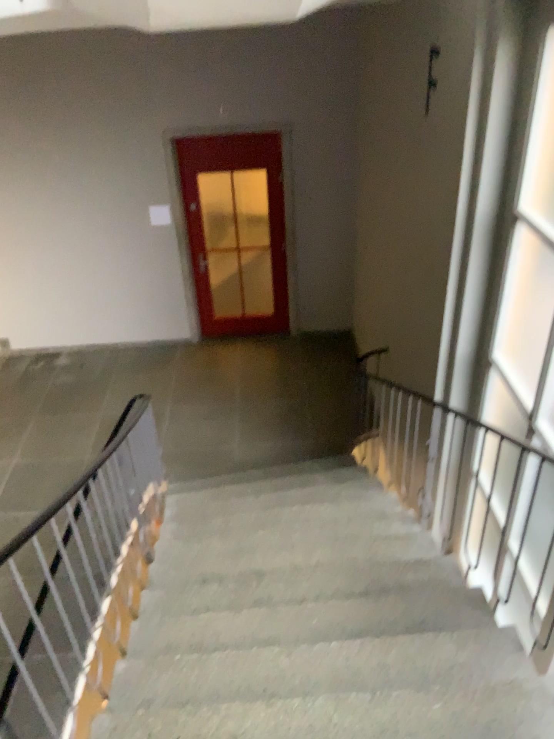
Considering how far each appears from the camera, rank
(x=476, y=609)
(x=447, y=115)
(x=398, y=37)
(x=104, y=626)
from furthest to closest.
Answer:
1. (x=398, y=37)
2. (x=447, y=115)
3. (x=476, y=609)
4. (x=104, y=626)

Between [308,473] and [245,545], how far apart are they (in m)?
1.37

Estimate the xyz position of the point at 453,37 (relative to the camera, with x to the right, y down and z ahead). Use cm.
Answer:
(99, -180, 344)

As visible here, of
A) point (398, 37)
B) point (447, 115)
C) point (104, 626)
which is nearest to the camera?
point (104, 626)

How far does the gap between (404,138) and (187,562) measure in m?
2.93

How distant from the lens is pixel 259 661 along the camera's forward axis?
2.40m

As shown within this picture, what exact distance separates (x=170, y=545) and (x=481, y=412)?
6.51 feet

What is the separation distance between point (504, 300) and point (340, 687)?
2232 millimetres

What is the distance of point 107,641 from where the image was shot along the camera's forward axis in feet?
7.60

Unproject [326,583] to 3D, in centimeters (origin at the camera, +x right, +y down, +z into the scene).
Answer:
(25, 109, 303)

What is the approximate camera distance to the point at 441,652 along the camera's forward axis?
240 centimetres

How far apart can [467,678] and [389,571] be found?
90cm

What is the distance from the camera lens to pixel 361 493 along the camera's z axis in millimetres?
4414

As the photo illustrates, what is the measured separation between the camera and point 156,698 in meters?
2.14

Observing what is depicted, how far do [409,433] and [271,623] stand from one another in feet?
6.68

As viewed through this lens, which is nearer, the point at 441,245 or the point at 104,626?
the point at 104,626

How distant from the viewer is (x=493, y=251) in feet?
11.0

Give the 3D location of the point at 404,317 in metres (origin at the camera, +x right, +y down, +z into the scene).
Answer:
(0.94, -0.32, 4.51)

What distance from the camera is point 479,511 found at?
3023mm

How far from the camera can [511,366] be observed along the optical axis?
364 centimetres

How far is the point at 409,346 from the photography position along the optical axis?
4477mm

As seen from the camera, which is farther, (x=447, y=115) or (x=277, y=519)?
(x=277, y=519)
